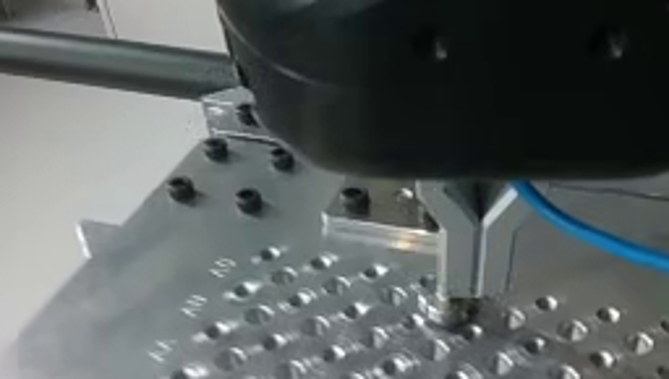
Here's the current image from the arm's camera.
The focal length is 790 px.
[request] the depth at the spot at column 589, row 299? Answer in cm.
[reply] 25.5 cm
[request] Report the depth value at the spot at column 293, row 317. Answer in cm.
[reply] 26.1 cm
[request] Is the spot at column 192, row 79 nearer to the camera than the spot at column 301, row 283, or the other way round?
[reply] the spot at column 301, row 283
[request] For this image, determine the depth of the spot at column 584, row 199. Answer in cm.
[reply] 29.9 cm
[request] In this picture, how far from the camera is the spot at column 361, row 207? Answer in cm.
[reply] 29.7 cm
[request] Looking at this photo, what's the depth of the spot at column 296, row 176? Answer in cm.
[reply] 32.9 cm
